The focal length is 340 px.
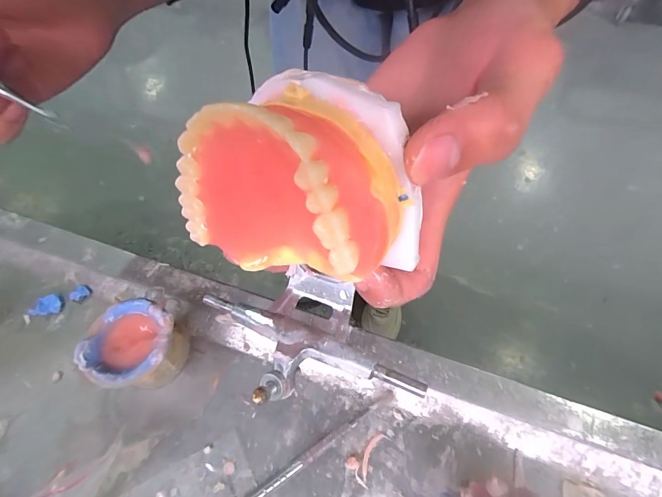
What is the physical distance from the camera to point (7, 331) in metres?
0.216

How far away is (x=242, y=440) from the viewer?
0.184 meters

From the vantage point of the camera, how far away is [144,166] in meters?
1.176

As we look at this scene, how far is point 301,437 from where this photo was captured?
18.6 centimetres

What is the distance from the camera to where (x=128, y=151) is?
3.795ft

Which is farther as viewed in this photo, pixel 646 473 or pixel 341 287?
pixel 646 473

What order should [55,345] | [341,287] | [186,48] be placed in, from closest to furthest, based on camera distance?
1. [341,287]
2. [55,345]
3. [186,48]

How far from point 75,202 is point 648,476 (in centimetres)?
135.1

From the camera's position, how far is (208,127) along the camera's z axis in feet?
0.284

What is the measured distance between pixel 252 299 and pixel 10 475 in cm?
15.3

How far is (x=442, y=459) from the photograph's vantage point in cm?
18.0

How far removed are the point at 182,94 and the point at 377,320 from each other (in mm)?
1149

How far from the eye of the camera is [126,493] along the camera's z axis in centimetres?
17.4

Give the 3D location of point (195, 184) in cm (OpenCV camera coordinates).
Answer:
(-3.8, -1.8, 9.6)

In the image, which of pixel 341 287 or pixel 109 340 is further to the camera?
pixel 109 340

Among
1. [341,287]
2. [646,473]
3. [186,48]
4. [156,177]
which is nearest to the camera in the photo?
[341,287]

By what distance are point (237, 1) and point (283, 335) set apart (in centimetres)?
177.9

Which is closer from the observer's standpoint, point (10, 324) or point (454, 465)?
point (454, 465)

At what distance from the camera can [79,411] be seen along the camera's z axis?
0.193 metres

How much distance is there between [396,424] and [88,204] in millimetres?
1232

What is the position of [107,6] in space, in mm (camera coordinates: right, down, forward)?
(-122, -132, 184)

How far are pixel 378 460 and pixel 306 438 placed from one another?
0.040 m

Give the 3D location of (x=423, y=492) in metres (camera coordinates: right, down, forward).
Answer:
(0.047, 0.125, 0.173)
